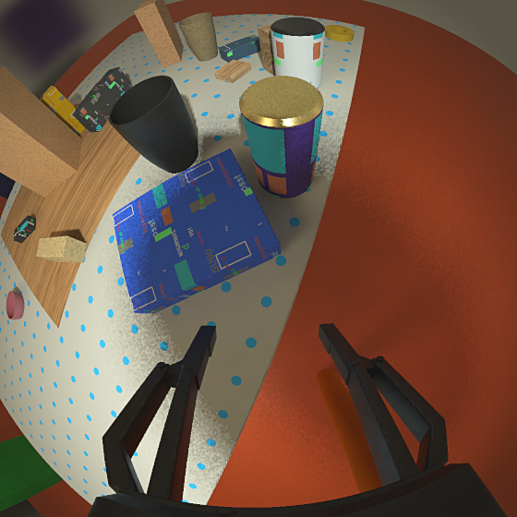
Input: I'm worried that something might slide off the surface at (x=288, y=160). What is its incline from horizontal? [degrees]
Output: About 90°.
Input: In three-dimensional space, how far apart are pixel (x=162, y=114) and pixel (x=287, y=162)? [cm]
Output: About 13.0 cm.
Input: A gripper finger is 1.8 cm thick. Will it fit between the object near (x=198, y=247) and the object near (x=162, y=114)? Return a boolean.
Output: True
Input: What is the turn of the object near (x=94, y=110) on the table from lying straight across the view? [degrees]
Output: About 72°.
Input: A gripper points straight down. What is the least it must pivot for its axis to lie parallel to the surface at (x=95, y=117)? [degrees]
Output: About 0°.
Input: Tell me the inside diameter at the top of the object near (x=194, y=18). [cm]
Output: About 6.1 cm.
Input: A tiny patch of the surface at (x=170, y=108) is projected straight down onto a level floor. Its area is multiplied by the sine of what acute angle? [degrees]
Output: About 0°.
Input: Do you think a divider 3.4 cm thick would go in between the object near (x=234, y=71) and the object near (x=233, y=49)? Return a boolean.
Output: False
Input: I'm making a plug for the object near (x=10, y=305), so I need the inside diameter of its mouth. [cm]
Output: About 5.4 cm.
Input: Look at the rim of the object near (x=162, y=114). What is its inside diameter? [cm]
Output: About 7.5 cm.
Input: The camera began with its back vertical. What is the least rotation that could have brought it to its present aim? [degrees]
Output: About 76°.
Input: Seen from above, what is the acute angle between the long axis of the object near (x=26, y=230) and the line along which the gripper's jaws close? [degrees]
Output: About 21°.
